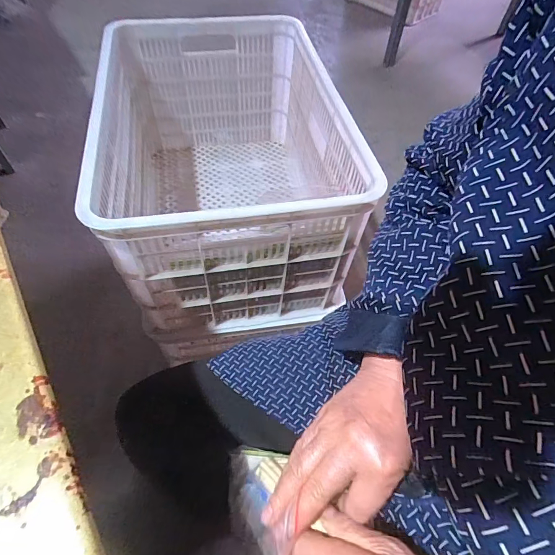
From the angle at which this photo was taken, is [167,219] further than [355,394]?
Yes

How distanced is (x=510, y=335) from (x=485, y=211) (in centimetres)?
7.0

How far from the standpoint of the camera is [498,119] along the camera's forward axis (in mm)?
215

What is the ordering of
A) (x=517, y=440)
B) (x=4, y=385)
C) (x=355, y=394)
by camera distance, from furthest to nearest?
(x=355, y=394) → (x=4, y=385) → (x=517, y=440)

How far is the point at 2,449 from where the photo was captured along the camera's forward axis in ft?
0.685

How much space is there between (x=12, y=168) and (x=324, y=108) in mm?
1309

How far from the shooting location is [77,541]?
0.188 metres

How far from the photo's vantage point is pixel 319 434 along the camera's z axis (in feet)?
0.882

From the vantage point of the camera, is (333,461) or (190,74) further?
(190,74)

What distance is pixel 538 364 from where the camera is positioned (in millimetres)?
153

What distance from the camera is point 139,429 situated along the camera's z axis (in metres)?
0.490

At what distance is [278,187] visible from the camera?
0.948m

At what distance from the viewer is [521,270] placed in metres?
0.173

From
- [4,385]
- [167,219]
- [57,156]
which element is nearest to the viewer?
[4,385]

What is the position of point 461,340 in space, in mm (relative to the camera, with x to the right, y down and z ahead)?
(92, 31, 180)

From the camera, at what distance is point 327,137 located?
682mm

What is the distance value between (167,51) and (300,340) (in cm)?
75.0

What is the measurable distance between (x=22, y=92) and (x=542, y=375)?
192.4 cm

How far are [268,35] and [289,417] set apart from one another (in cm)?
84.4

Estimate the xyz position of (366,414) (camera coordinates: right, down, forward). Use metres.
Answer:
(0.063, 0.098, 0.259)

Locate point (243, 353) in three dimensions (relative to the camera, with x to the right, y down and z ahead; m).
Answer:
(-0.043, 0.097, 0.461)

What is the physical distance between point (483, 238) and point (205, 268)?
43.4 cm

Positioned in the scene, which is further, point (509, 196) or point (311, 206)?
point (311, 206)
